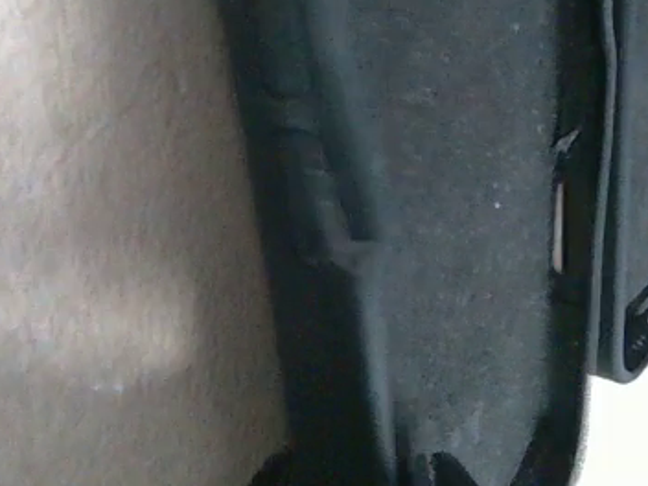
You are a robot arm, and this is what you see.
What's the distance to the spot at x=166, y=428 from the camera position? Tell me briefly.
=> About 3.1 inches.
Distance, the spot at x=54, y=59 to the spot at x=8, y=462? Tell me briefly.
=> ~1.4 inches
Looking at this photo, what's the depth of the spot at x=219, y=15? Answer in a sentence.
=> The spot at x=219, y=15 sits about 2.8 inches away.
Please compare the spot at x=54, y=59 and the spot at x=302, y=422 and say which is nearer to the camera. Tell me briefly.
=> Should be the spot at x=54, y=59.
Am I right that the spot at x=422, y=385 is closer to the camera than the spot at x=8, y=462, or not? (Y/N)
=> N
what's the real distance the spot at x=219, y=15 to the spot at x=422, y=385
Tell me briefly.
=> Roughly 2.4 inches.
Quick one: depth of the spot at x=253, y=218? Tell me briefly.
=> Estimated at 3.2 inches.
